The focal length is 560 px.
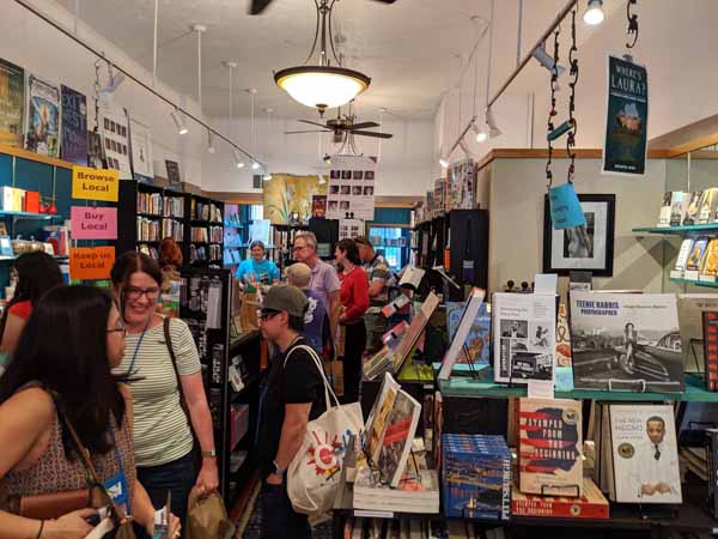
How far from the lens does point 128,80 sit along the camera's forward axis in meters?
8.62

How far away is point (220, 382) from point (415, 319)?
1380 millimetres

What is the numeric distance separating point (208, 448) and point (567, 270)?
3219mm

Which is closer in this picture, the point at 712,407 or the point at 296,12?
the point at 712,407

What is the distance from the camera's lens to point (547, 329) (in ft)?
6.72

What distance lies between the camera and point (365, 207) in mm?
6969

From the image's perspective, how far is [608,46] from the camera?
255 inches

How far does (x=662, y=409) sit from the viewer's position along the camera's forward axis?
2020mm

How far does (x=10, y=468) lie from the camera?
134 cm

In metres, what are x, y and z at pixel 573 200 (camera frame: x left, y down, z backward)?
(-0.96, -0.31, -2.52)

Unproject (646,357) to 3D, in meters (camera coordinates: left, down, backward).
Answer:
(-1.05, 0.32, -2.05)

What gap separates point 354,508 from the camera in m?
1.91

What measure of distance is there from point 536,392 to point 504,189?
279 centimetres

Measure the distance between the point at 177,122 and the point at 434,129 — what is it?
6.57 m

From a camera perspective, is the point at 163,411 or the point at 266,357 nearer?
the point at 163,411

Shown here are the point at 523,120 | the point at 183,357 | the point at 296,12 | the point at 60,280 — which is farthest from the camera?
the point at 523,120

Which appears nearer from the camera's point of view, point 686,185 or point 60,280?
point 60,280

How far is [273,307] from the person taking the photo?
2500 mm

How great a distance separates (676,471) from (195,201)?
9139mm

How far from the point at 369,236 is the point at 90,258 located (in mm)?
10493

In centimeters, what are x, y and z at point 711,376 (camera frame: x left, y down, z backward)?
(-129, 39, -206)

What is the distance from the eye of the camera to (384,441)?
6.60 feet

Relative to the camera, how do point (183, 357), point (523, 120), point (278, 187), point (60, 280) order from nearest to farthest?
1. point (183, 357)
2. point (60, 280)
3. point (523, 120)
4. point (278, 187)
